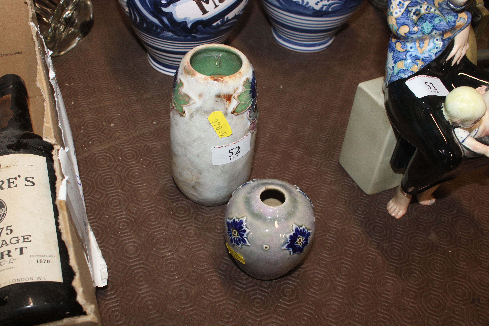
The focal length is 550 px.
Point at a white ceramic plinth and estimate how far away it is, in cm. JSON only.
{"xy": [369, 141], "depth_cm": 61.0}
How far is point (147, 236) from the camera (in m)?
0.587
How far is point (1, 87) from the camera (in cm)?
51.9
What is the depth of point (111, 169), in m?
0.643
